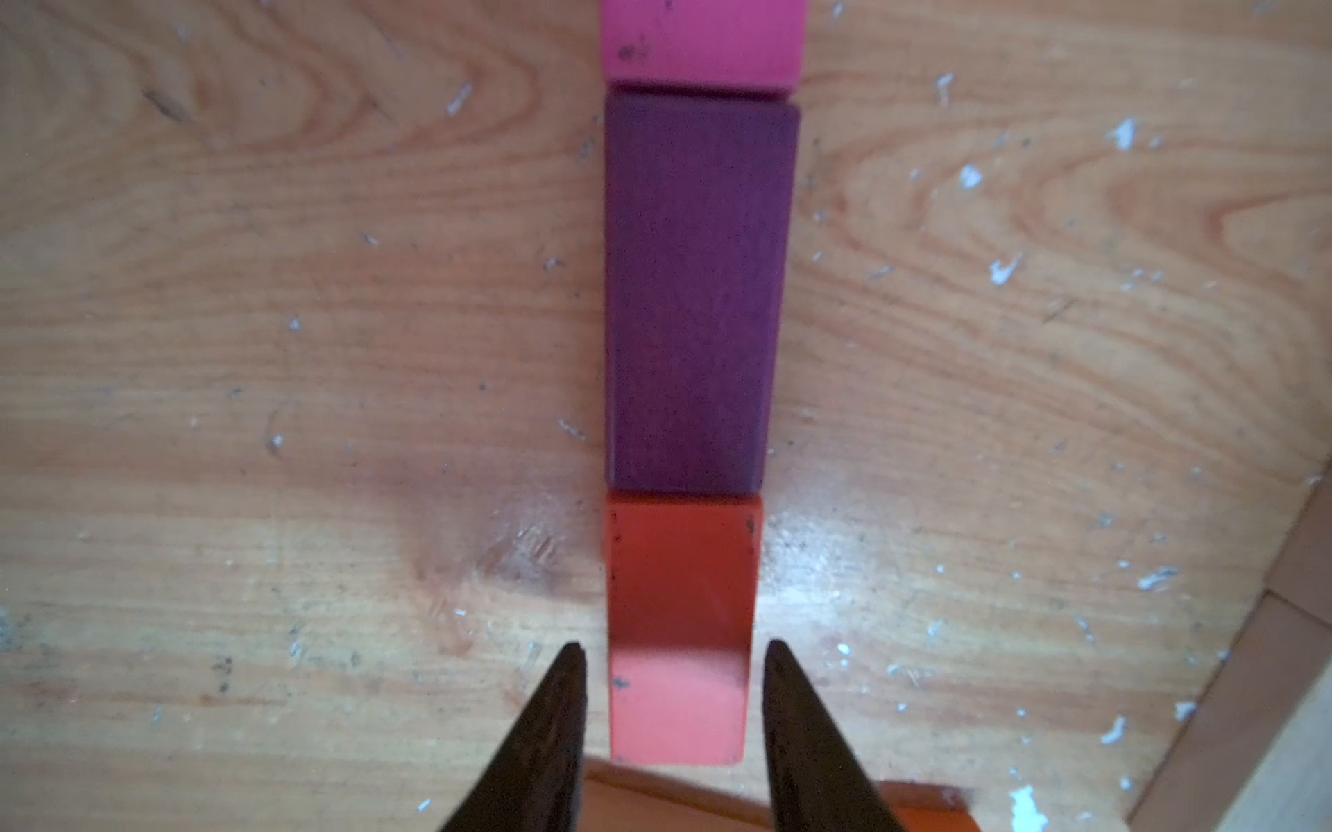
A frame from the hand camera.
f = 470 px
What's the red block at (676,628)'s width? Measure in mm.
27 mm
Can you tell me which is farther away, the magenta block at (703,37) or the red block at (676,628)?
the red block
